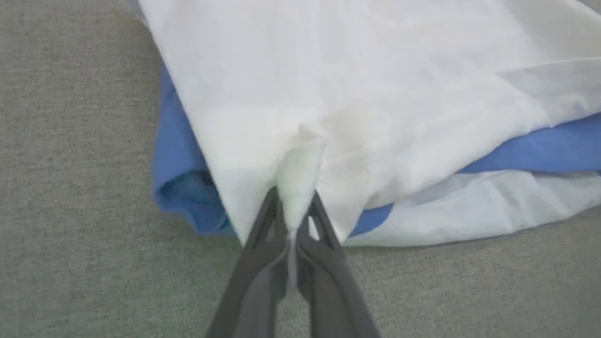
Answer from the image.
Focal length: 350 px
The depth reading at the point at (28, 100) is 158 millimeters.
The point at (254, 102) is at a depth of 147 millimeters.
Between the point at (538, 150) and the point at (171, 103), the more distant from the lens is the point at (538, 150).
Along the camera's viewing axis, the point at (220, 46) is 151 millimeters out.
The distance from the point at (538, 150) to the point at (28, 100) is 278 millimeters.
